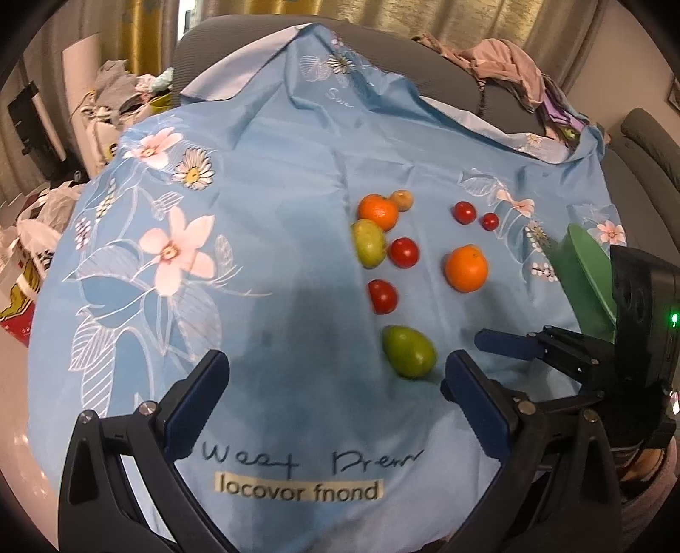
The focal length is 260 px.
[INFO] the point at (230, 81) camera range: 38.2 centimetres
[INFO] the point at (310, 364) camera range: 17.2 centimetres
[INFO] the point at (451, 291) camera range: 24.4 centimetres
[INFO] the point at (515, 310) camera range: 24.6 centimetres
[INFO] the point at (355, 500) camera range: 11.5 centimetres
